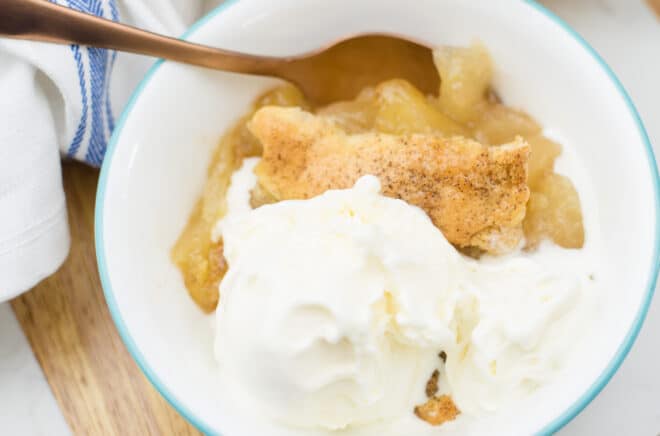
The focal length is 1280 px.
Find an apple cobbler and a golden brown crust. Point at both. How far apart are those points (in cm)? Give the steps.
Apple cobbler: pixel (409, 164), depth ≈ 31.9 cm
Golden brown crust: pixel (403, 173), depth ≈ 31.9 cm
Offset in the image plane ≈ 0.3 cm
Depth offset = 31.9 - 31.9 = 0.0 cm
Distance = √(offset in the image plane² + depth offset²) = √(0.3² + 0.0²) = 0.3 cm
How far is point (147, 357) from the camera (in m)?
0.316
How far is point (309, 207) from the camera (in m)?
0.314
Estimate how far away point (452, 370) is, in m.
0.314
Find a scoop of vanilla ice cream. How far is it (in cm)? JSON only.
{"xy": [382, 310], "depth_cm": 30.3}
